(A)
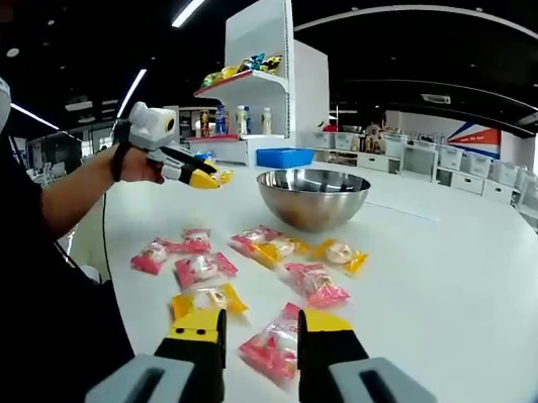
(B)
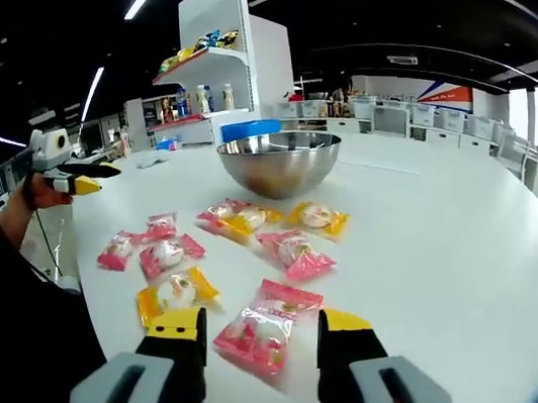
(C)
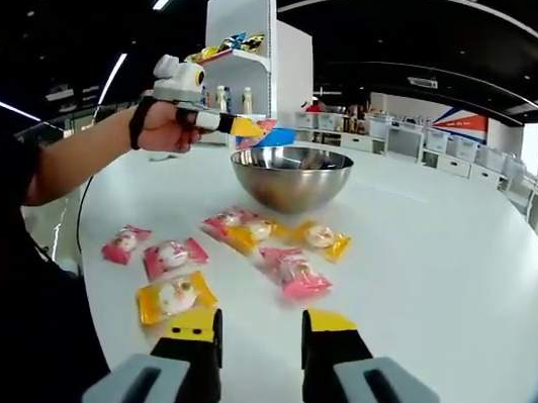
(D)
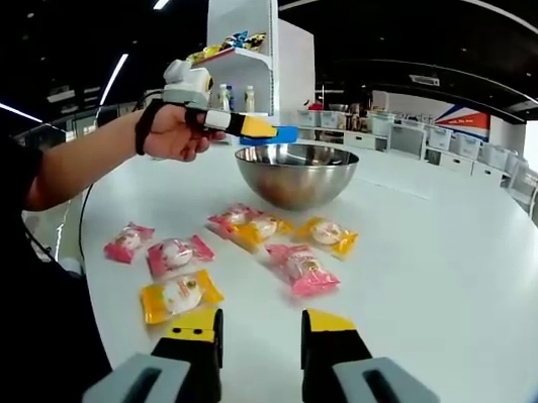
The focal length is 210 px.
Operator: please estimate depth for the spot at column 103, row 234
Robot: 26.5cm
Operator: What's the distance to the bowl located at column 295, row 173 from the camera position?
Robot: 26.0cm
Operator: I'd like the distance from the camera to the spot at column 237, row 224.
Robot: 27.8cm
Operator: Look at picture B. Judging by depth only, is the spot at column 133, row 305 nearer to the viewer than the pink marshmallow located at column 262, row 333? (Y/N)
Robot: N
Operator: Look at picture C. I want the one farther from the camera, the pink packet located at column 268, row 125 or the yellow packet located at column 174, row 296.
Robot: the pink packet
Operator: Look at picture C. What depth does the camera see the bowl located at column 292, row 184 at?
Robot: 26.9cm
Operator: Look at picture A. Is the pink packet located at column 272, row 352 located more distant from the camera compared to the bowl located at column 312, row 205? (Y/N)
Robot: N
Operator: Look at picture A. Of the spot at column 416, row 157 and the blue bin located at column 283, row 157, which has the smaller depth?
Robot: the blue bin located at column 283, row 157
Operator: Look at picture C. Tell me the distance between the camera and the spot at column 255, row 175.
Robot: 28.1cm
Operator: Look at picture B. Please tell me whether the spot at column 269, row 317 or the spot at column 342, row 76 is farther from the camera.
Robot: the spot at column 342, row 76
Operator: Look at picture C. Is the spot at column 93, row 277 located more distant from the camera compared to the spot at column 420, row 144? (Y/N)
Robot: N
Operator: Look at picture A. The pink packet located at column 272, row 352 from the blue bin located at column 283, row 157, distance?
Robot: 94.7cm
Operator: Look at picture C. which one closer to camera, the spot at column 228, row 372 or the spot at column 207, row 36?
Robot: the spot at column 228, row 372
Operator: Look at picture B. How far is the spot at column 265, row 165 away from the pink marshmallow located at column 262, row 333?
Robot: 19.5cm
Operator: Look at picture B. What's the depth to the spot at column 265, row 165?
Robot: 26.4cm
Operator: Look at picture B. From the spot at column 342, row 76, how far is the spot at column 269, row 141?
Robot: 651.4cm
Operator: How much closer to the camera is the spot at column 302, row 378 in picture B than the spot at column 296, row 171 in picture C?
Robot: 16.0cm
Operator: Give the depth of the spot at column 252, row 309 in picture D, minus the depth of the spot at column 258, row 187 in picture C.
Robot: -12.5cm
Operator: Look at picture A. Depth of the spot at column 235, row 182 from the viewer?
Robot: 75.8cm
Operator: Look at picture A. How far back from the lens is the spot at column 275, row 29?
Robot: 111.9cm
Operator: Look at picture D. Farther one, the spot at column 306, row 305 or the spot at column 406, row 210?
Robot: the spot at column 406, row 210
